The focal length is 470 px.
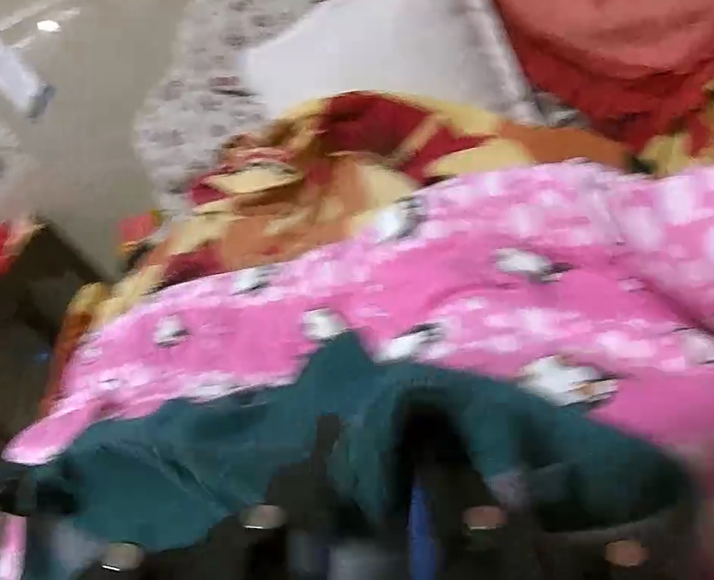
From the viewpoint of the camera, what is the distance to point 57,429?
1.303 ft

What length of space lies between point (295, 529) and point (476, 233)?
264 millimetres

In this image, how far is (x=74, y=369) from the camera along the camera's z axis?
21.82 inches

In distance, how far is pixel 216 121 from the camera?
790mm

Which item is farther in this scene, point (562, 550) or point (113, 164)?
point (113, 164)

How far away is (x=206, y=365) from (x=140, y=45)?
105.3cm

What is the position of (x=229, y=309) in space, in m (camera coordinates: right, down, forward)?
(-0.125, 0.019, 0.444)

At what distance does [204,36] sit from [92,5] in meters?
0.587

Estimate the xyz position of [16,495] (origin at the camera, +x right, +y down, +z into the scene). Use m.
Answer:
(-0.236, 0.138, 0.232)

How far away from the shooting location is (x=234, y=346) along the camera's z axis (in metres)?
0.417

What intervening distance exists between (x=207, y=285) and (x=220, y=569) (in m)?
0.439

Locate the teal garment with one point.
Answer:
[195,482]

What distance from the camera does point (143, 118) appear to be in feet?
2.847

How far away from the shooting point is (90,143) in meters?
1.290

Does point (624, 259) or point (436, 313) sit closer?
point (624, 259)

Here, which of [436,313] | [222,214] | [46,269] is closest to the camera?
[436,313]

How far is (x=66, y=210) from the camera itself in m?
1.526

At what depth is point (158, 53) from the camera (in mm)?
1043
